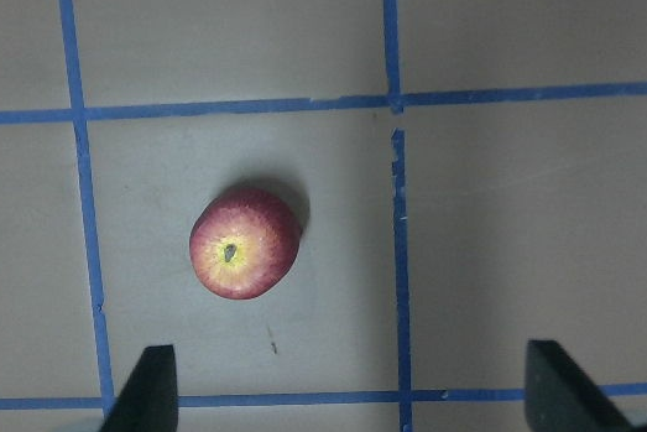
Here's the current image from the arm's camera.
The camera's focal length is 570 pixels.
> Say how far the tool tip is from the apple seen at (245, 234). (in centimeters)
23.4
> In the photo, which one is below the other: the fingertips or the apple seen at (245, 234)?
the fingertips
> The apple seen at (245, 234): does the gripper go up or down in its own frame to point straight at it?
down
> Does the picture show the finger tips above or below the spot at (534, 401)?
above
